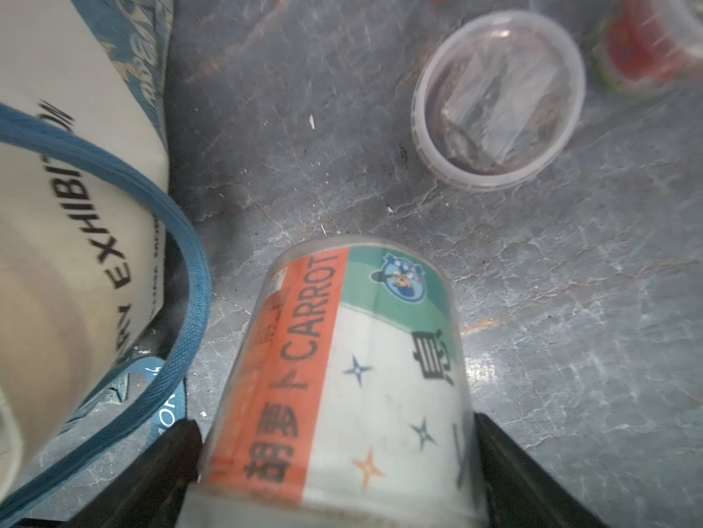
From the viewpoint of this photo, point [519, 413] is 21.2 cm away.
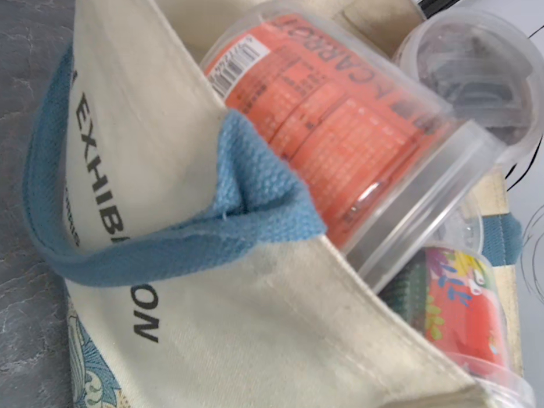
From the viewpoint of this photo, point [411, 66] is 17.5 cm away.
